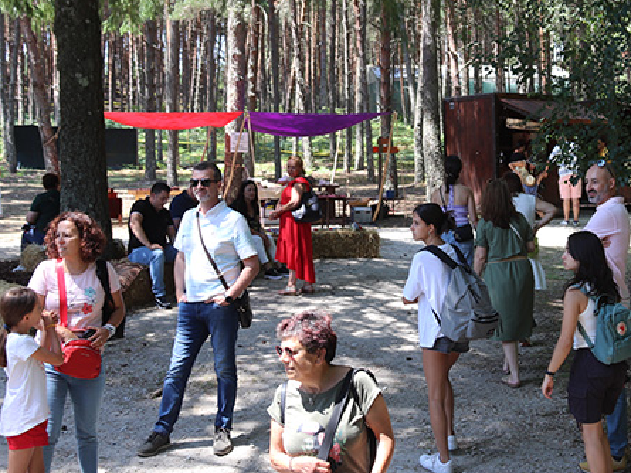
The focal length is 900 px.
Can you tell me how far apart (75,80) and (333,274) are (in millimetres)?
4048

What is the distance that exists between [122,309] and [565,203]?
14007mm

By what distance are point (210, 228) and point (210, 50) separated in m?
35.3

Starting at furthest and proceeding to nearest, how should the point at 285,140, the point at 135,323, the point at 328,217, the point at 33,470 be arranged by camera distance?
the point at 285,140
the point at 328,217
the point at 135,323
the point at 33,470

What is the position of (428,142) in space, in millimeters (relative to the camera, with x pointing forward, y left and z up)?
(21477, -2734, 2271)

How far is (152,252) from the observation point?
10317 mm

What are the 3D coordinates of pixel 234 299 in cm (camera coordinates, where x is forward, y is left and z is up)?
(561, 49, -39)

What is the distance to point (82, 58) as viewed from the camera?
10.4 meters

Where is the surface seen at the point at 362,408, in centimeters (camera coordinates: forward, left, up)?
(309, -16, -59)

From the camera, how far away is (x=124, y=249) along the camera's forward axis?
39.0 ft

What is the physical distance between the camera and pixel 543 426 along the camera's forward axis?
6041 mm

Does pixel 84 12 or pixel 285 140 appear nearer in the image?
pixel 84 12

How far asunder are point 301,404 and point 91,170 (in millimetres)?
7974

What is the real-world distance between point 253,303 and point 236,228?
4452 mm

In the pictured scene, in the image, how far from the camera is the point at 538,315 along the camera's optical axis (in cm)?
959

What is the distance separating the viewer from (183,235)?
5.79 meters

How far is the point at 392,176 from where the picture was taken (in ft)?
75.5

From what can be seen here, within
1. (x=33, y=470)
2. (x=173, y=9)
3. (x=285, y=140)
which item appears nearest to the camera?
(x=33, y=470)

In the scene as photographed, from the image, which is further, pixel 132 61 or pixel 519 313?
pixel 132 61

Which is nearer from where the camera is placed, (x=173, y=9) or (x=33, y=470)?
(x=33, y=470)

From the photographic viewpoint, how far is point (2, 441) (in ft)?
19.7

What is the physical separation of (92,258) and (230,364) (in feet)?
4.39

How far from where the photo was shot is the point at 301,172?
10.3 meters
